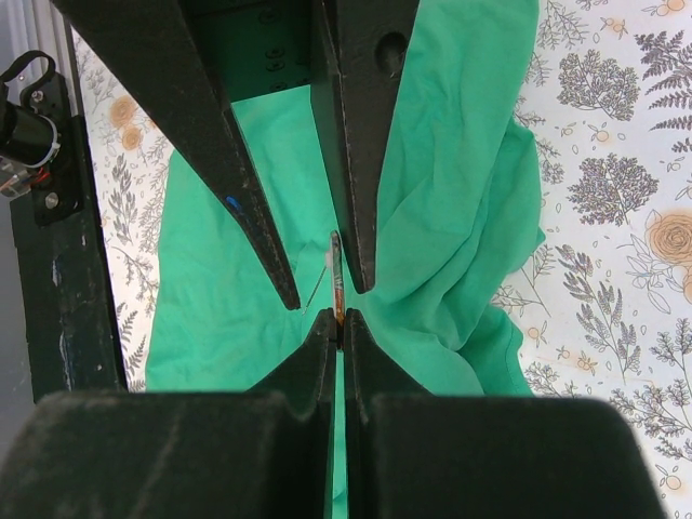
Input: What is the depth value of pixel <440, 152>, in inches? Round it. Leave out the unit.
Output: 14
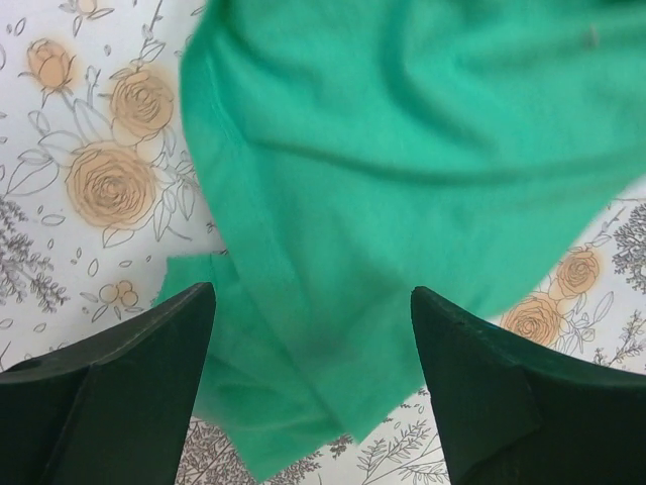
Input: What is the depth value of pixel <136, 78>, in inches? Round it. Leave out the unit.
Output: 7
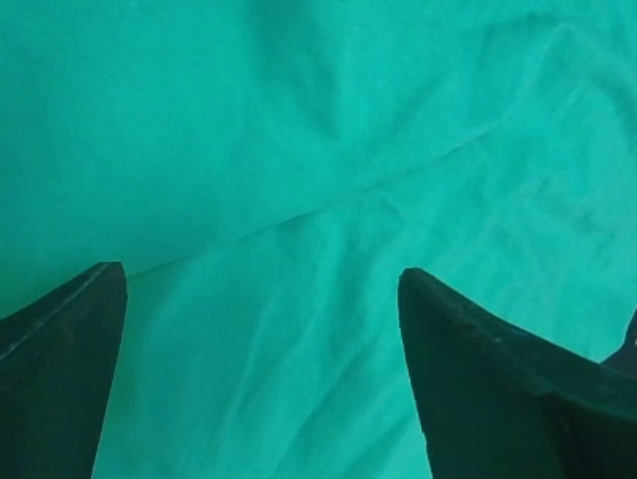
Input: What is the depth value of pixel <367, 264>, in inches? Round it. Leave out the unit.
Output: 9
